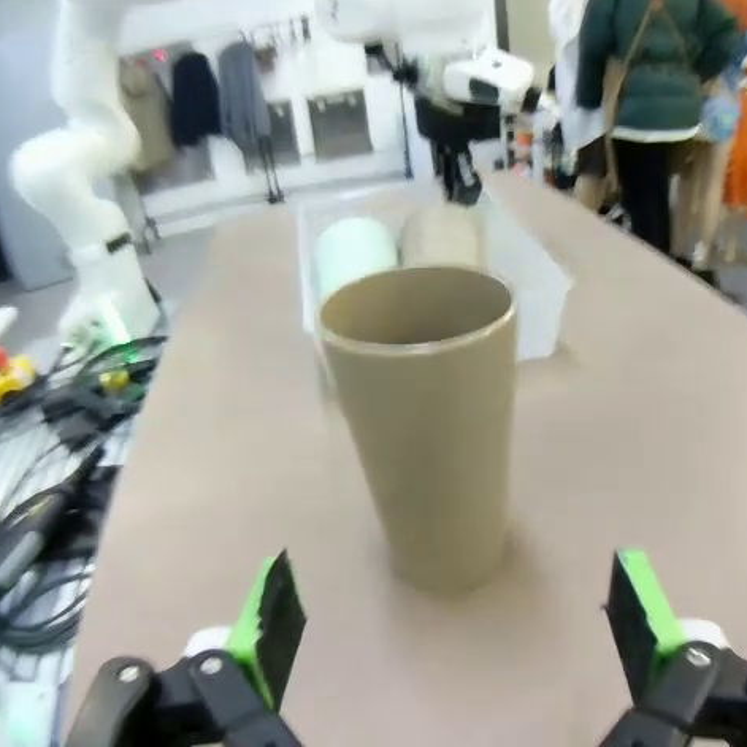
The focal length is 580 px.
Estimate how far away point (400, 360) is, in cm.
20.9
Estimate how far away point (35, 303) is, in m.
3.24
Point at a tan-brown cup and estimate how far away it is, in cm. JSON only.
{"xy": [414, 425], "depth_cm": 22.8}
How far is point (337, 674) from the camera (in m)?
0.26
